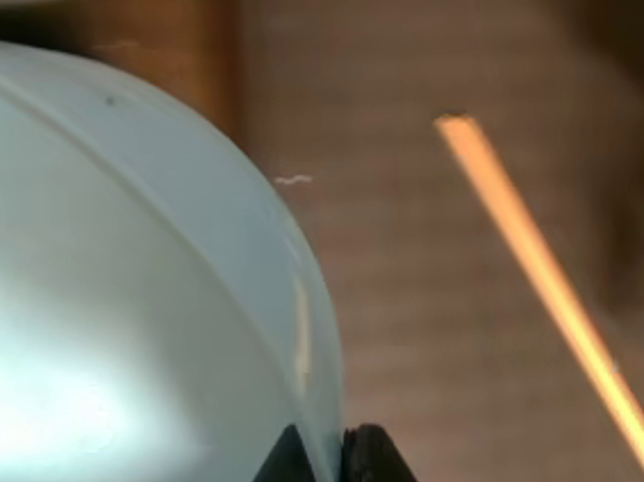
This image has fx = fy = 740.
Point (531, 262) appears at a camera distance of 0.293 m.
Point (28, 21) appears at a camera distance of 0.235 m.
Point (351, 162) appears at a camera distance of 0.270 m.
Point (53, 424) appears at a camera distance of 0.129 m.
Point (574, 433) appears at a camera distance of 0.300 m.
